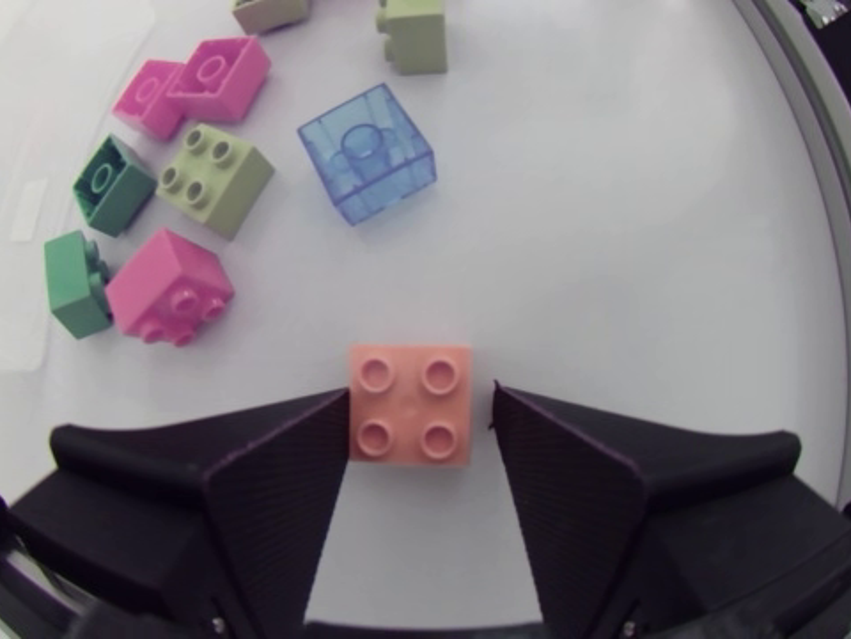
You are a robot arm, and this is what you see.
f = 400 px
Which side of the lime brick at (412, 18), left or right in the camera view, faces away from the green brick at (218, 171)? Right.
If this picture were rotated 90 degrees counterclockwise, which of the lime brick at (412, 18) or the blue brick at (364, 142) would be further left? The lime brick.
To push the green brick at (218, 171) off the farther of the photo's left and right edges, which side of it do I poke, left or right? Left.
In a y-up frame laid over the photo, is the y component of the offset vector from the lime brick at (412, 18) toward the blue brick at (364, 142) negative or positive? Negative.
